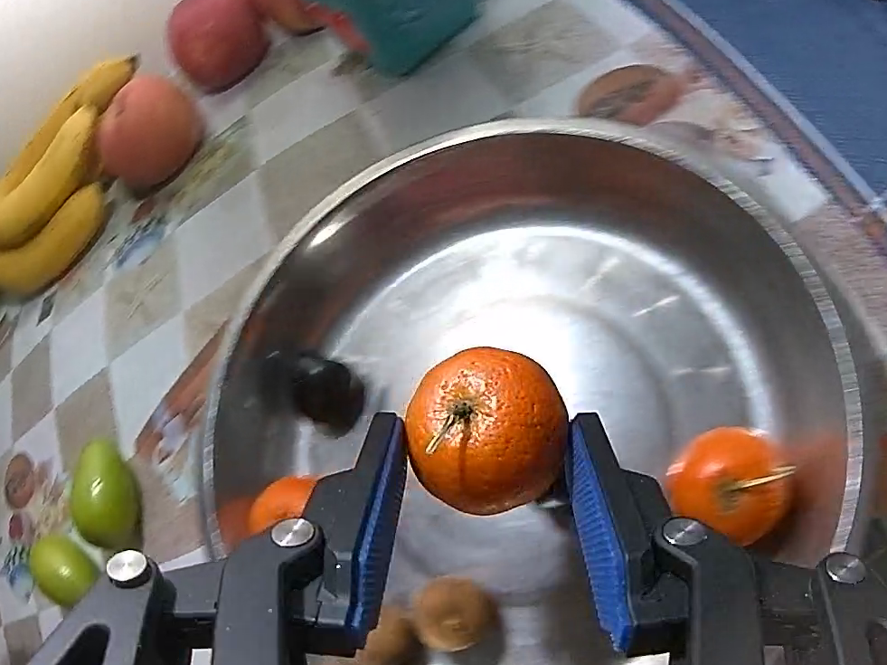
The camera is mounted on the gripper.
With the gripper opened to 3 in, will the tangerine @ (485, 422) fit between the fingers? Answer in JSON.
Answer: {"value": true}
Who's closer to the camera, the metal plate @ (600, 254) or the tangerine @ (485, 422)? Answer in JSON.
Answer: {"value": "tangerine"}
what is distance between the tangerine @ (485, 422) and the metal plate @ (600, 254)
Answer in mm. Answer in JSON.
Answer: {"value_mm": 116}
